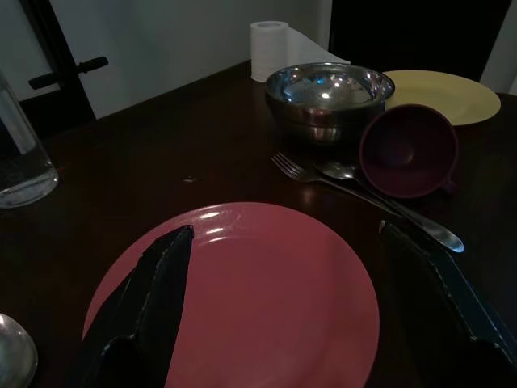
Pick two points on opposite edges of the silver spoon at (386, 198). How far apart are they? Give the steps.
Physical span ~ 17.1 cm
Opposite edges: (325, 162), (463, 244)
Span in the image = sqrt((463 - 325)**2 + (244 - 162)**2) = 161 px
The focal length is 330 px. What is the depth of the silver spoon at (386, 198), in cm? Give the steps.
Distance = focal length * physical span / span in the image = 330 * 17.1 / 161 = 35.0 cm
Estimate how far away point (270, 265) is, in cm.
28.3
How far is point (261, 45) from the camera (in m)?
0.596
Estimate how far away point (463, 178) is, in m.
0.371
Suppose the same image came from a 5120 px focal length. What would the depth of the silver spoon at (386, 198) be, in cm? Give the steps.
Distance = focal length * physical span / span in the image = 5120 * 17.1 / 161 = 543.8 cm
